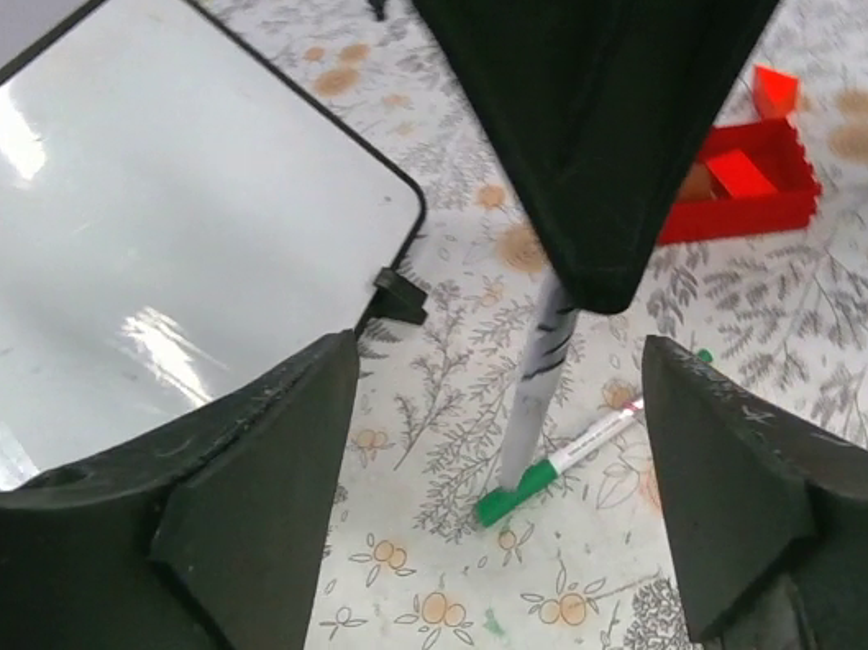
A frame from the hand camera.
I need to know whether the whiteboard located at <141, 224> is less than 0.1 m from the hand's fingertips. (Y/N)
N.
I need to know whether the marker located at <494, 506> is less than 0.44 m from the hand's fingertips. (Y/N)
Y.
